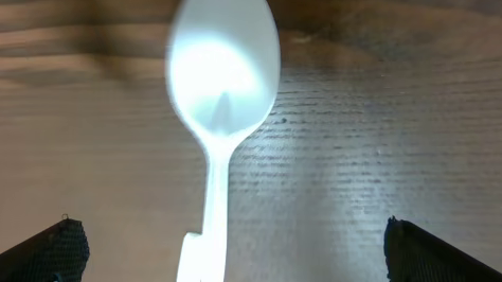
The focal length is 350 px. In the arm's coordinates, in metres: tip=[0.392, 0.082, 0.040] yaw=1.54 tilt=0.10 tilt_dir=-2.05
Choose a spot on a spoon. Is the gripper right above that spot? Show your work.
Spoon: pixel (222, 63)
Spot straight below the gripper: (240, 151)
Gap right in the picture: about -0.006 m
Gap up in the picture: about 0.039 m
Picture right, in the arm's axes = (cos(yaw), sin(yaw)) = (cos(1.54), sin(1.54)) = (0.031, 1.000)
Picture up, in the arm's axes = (-sin(yaw), cos(yaw)) = (-1.000, 0.031)
Move = gap right * picture right + gap up * picture up = -0.006 * (0.031, 1.000) + 0.039 * (-1.000, 0.031) = (-0.039, -0.005) m
Goal = tip + move = (0.392, 0.082) + (-0.039, -0.005) = (0.353, 0.077) m
Distance to move = sqrt((-0.039)^2 + (-0.005)^2) = 0.039 m
Lined up (within 0.02 m)? 0.039 >= 0.02, so no
